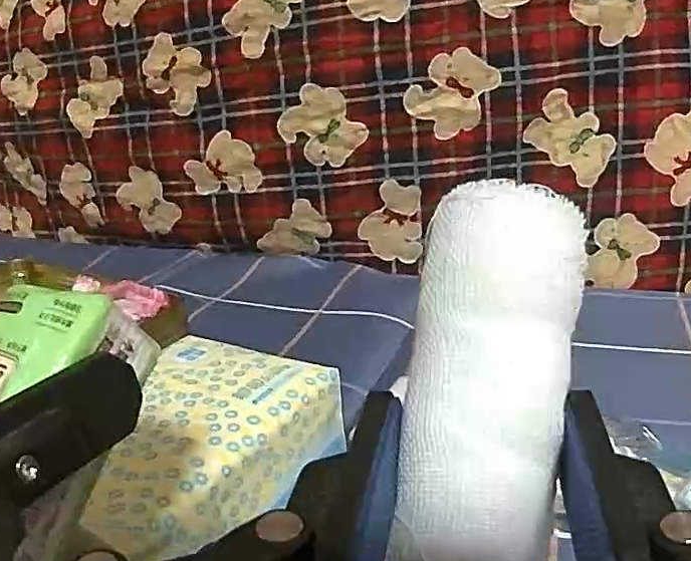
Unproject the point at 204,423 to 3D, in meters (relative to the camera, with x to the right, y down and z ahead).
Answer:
(-0.055, 0.054, 0.227)

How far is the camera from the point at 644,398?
1.045 feet

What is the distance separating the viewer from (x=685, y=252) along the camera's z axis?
0.451m

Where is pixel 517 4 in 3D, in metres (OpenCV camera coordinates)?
(0.123, -0.208, 0.417)

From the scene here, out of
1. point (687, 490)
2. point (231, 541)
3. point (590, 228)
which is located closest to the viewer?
point (231, 541)

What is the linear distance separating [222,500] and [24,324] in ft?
0.323

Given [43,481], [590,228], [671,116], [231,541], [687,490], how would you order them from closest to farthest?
1. [231,541]
2. [43,481]
3. [687,490]
4. [671,116]
5. [590,228]

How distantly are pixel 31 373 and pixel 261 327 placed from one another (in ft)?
1.036

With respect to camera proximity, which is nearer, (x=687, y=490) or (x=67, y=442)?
(x=67, y=442)

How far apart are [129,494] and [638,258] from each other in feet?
1.406

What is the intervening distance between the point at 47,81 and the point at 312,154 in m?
0.312

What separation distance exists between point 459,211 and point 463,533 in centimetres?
6.0

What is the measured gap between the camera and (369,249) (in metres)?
0.542

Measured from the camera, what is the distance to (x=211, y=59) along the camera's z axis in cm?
50.1

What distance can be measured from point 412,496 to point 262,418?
0.132 metres

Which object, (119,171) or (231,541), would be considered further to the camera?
(119,171)

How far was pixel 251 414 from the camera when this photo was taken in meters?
0.232

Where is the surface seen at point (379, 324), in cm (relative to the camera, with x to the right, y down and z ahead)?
(2.3, 3.1, 43.4)

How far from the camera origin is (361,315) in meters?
0.447

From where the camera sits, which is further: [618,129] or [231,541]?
[618,129]

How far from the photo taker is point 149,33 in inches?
19.98

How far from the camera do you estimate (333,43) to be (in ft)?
1.537

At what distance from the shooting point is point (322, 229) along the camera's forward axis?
21.47 inches
